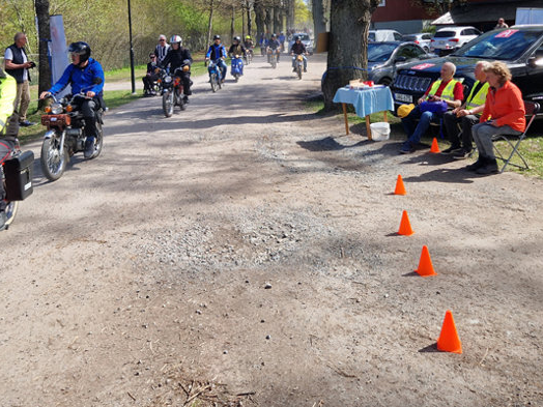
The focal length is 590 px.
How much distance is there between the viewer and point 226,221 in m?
6.47

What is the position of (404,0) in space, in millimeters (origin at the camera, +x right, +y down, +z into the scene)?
(11954, -18255, 53577)

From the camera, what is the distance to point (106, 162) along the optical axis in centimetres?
958

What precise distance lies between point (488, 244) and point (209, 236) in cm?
272

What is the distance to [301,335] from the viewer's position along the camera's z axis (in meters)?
4.10

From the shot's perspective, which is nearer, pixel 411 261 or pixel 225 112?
pixel 411 261

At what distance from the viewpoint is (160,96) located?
18.7 meters

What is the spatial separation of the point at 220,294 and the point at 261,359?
3.38ft

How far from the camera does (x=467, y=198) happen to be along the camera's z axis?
7210mm

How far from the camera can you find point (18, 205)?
7.19m

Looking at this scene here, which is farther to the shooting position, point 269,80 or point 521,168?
point 269,80

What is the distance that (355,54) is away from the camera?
13418mm

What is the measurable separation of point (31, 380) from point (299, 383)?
65.2 inches

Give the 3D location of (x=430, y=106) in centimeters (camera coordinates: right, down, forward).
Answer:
(255, -156, 957)

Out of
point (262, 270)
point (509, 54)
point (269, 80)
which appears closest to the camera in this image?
point (262, 270)

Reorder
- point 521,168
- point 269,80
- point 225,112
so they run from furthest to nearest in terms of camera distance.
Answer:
point 269,80 → point 225,112 → point 521,168

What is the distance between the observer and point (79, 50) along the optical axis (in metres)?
9.05

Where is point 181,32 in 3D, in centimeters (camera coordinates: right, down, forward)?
(-828, -1577, 5441)

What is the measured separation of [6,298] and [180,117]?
9858 mm

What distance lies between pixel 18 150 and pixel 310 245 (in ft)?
10.6

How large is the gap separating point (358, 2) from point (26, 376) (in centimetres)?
1143

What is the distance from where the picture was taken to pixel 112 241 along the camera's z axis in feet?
19.5

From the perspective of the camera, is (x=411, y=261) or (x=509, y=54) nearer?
(x=411, y=261)
